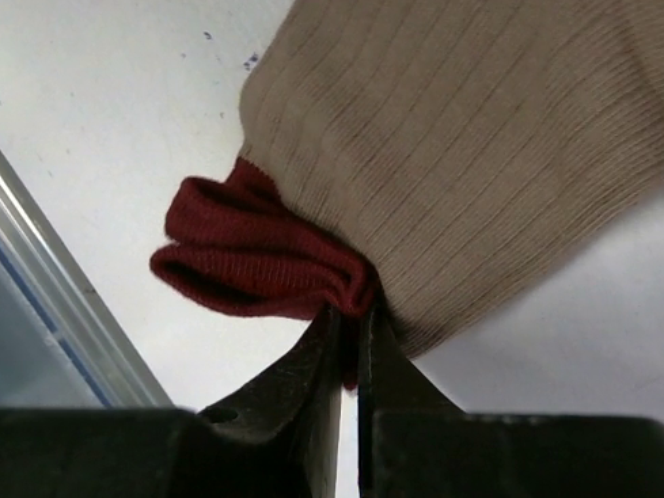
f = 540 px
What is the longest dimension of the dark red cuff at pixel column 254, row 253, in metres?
0.048 metres

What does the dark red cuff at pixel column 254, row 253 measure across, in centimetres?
3.2 centimetres

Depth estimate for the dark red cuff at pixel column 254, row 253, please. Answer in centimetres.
13.9 centimetres

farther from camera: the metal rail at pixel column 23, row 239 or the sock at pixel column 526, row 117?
the metal rail

